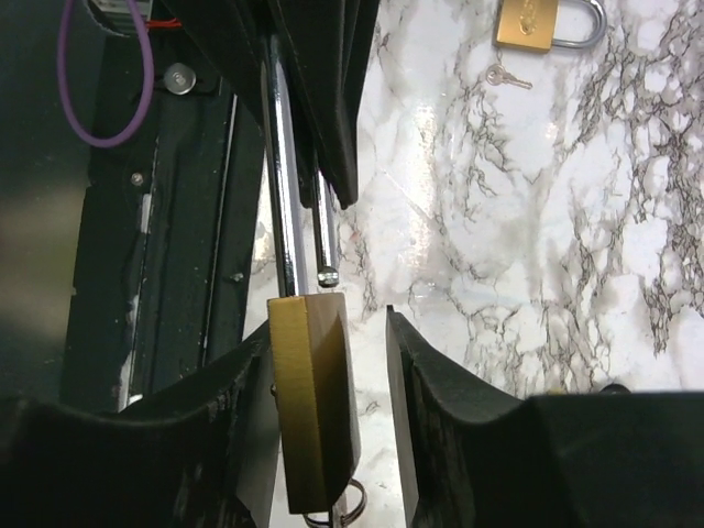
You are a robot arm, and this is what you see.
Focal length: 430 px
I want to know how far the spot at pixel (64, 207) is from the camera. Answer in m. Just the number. 0.397
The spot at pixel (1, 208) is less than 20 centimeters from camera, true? No
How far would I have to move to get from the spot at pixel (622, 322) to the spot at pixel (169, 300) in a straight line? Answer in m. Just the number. 0.414
